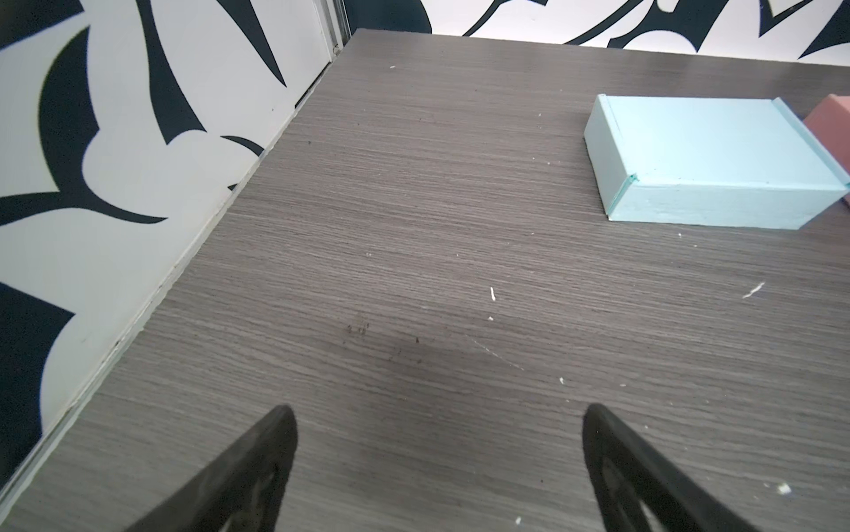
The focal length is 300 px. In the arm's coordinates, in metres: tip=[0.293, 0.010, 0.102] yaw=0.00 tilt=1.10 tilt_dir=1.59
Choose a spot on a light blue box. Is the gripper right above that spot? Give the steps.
Light blue box: pixel (716, 161)
Where the gripper would land: (438, 453)
Gap right in the picture: about 0.213 m
Gap up in the picture: about 0.169 m
Picture right, in the arm's axes = (cos(yaw), sin(yaw)) = (cos(0.00), sin(0.00)) = (1.000, 0.000)
Picture up, in the arm's axes = (-sin(yaw), cos(yaw)) = (0.000, 1.000)
Move = gap right * picture right + gap up * picture up = 0.213 * (1.000, 0.000) + 0.169 * (0.000, 1.000) = (0.213, 0.169) m
New position = tip + move = (0.293, 0.010) + (0.213, 0.169) = (0.506, 0.179) m
Length of the move = sqrt(0.213^2 + 0.169^2) = 0.272 m
Lined up (within 0.02 m)? 0.272 >= 0.02, so no
